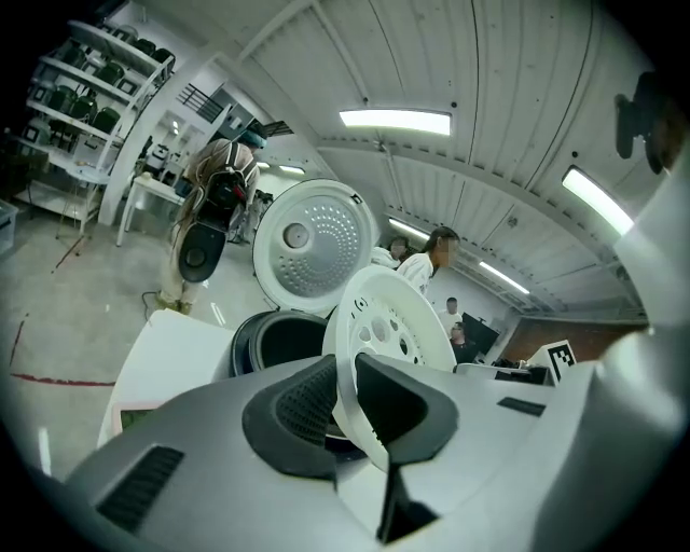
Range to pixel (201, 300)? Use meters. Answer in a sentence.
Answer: The range from the camera to pixel (201, 300) is 1.40 m.
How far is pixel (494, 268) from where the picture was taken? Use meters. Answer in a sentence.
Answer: In camera coordinates, pixel (494, 268) has a depth of 2.56 m.
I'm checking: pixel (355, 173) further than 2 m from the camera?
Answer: yep
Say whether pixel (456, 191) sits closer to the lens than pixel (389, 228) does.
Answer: yep
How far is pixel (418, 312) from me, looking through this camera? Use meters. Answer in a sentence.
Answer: Pixel (418, 312) is at a depth of 0.20 m.
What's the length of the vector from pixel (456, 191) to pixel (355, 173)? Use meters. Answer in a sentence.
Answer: The distance from pixel (456, 191) to pixel (355, 173) is 2.15 m.
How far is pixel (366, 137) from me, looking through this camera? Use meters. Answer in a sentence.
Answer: The estimated depth of pixel (366, 137) from the camera is 2.06 m.
